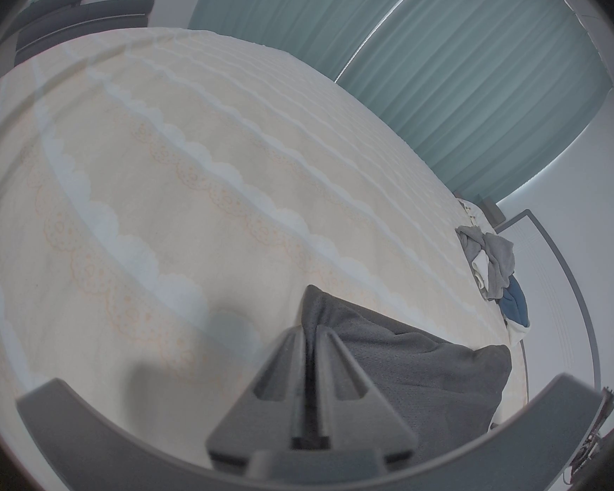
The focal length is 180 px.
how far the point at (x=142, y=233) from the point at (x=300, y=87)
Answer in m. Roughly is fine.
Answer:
roughly 0.45 meters
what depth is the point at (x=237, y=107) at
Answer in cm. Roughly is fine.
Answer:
roughly 16 centimeters
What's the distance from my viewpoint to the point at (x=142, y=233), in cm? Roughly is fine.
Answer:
roughly 7 centimeters
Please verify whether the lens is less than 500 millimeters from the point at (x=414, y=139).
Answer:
no
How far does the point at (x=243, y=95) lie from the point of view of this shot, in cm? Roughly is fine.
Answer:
roughly 18 centimeters
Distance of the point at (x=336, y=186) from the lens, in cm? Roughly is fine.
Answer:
roughly 18 centimeters
